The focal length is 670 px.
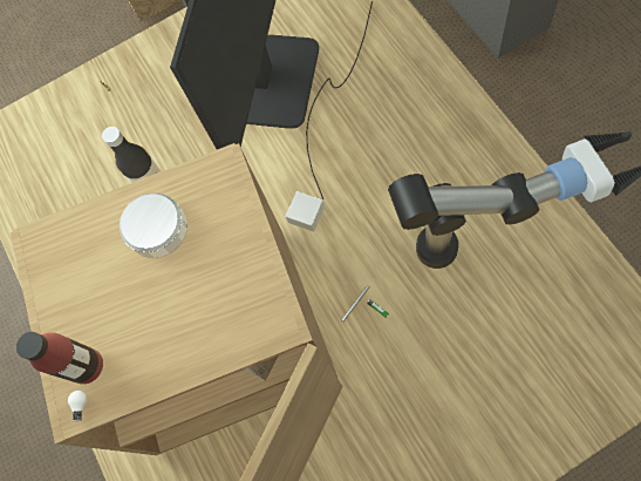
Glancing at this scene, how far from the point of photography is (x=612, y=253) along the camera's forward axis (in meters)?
1.218

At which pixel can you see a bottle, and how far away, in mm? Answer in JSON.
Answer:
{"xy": [129, 156], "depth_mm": 1208}

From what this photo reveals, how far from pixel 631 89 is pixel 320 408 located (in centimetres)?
183.0

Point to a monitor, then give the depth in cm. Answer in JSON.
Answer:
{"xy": [238, 51], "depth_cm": 116.9}

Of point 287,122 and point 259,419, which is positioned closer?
point 259,419

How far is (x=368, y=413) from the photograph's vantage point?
1176 mm

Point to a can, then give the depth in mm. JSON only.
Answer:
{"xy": [152, 225], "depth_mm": 902}

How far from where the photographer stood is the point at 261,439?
2.708 feet

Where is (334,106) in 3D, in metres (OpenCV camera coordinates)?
(0.029, -0.278, 1.392)

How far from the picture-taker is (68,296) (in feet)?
3.019

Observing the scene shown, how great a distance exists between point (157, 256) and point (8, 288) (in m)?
1.667

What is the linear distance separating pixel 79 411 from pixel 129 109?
78.3 centimetres

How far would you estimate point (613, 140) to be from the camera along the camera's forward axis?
1098mm

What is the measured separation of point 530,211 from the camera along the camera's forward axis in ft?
3.493

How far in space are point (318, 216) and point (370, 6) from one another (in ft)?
1.667

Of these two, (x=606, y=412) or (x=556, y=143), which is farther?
(x=556, y=143)

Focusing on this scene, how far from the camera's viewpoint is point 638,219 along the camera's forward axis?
84.83 inches

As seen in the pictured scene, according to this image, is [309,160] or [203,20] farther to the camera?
[309,160]

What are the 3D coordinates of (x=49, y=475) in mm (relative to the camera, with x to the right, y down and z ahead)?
(-834, 724, 2107)

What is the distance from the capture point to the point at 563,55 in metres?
2.390
